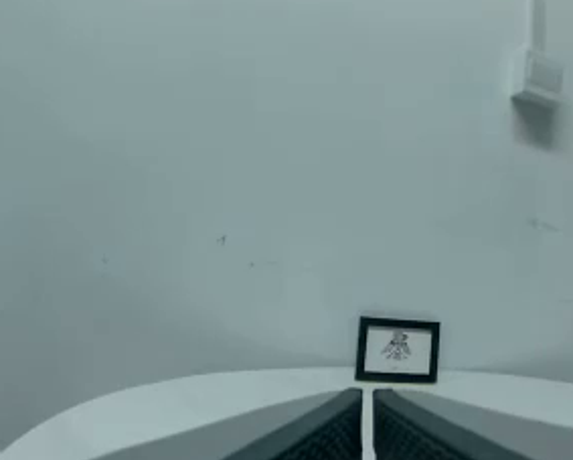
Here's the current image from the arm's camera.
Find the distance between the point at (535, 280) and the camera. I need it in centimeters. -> 46.8 cm.
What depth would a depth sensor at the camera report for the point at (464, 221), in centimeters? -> 47.8 cm.
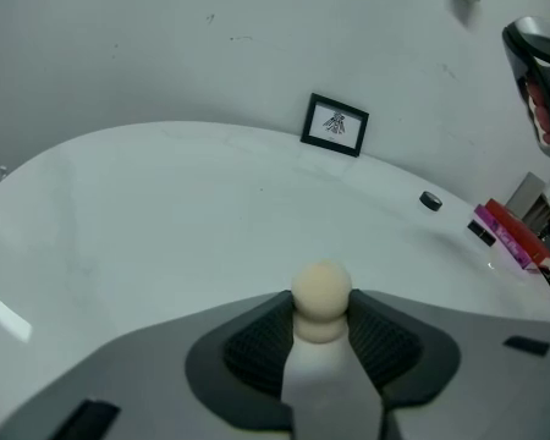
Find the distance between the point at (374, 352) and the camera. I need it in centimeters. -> 6.9 cm.
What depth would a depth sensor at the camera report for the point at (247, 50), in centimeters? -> 30.4 cm.
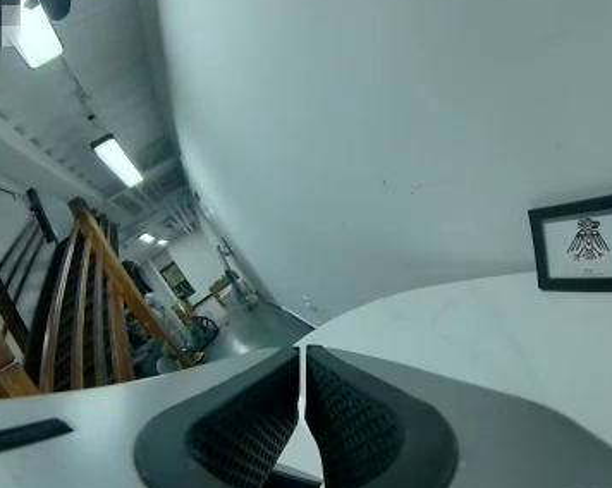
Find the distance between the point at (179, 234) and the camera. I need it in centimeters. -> 397.6 cm.
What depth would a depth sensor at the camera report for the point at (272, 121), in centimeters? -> 72.0 cm.
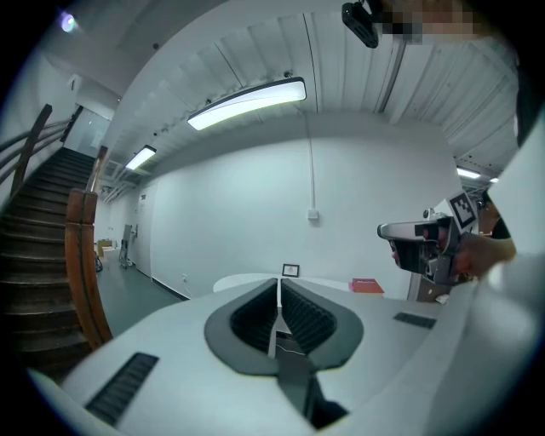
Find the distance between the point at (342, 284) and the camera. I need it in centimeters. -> 89.1 cm.
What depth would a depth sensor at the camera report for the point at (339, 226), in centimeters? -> 108.8 cm.
